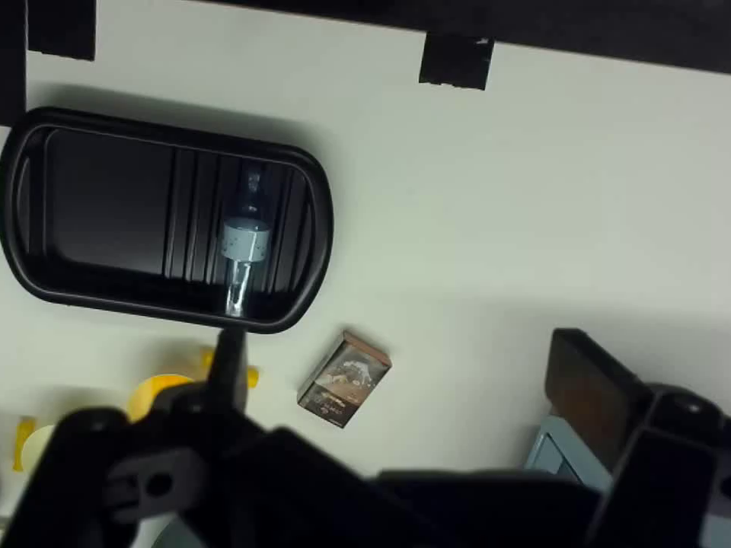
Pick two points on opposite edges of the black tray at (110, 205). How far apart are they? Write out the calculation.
Real size ~ 15.0 cm
Edges: (148, 315), (176, 127)
Size in the image = sqrt((176 - 148)**2 + (315 - 127)**2) = 190 px
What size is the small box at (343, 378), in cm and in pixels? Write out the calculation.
Real size ~ 8.0 cm
Edges: (317, 415), (370, 343)
Size in the image = sqrt((370 - 317)**2 + (415 - 343)**2) = 89 px
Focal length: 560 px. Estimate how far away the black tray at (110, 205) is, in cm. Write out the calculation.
Depth = focal length * real size / size in the image = 560 * 15.0 / 190 = 44.2 cm
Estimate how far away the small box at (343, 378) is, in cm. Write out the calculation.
Depth = focal length * real size / size in the image = 560 * 8.0 / 89 = 50.3 cm
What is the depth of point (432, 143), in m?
0.43
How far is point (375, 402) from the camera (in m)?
0.51
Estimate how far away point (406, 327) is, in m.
0.48
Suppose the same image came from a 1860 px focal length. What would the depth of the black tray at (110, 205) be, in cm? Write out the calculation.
Depth = focal length * real size / size in the image = 1860 * 15.0 / 190 = 146.8 cm
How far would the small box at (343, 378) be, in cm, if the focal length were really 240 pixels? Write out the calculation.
Depth = focal length * real size / size in the image = 240 * 8.0 / 89 = 21.6 cm
